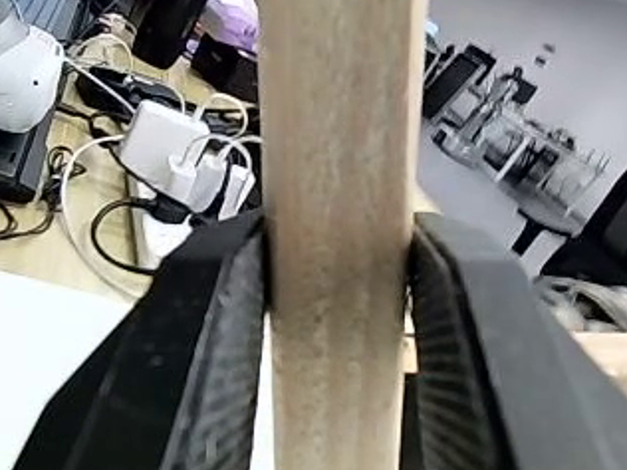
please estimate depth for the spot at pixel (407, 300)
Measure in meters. 0.094 m.
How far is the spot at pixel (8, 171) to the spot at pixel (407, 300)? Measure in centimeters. 51.6 cm.
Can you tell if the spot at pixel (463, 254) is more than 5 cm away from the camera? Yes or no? Yes.
